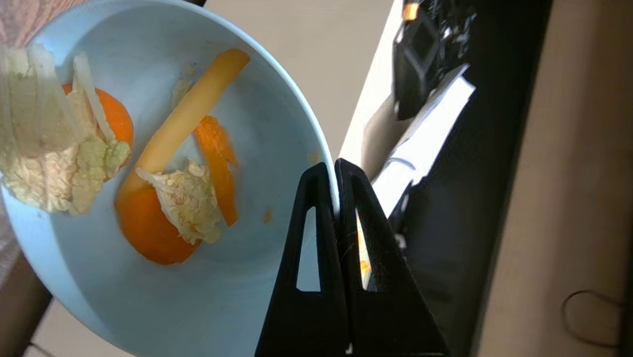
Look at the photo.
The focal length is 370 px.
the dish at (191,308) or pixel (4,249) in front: dish at (191,308)
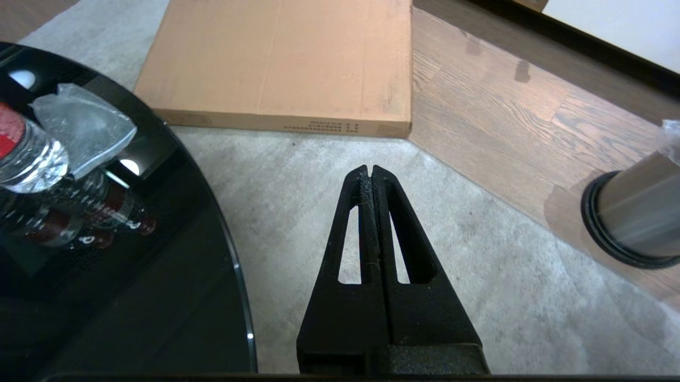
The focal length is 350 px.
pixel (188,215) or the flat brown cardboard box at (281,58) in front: pixel (188,215)
